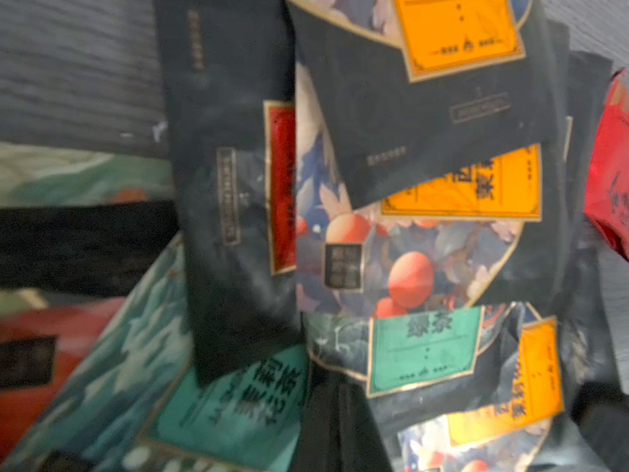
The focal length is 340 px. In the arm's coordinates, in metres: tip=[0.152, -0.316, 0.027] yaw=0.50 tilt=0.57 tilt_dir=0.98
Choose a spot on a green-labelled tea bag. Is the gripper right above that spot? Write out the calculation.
Green-labelled tea bag: at (423, 348)
Where the gripper would land: (307, 378)
Offset right in the image ≈ 0.024 m
Offset up in the image ≈ 0.017 m
Image right, in the arm's axes = (cos(yaw), sin(yaw)) = (cos(0.50), sin(0.50)) = (0.878, 0.479)
Image up, in the arm's axes = (-sin(yaw), cos(yaw)) = (-0.479, 0.878)
Move = offset right × image right + offset up × image up = 0.024 × (0.878, 0.479) + 0.017 × (-0.479, 0.878) = (0.013, 0.026) m
New position = tip + move = (0.152, -0.316) + (0.013, 0.026) = (0.165, -0.290) m
Length of the move = √(0.013² + 0.026²) = 0.029 m
Lined up (within 0.02 m)? 0.029 ≥ 0.02, so no
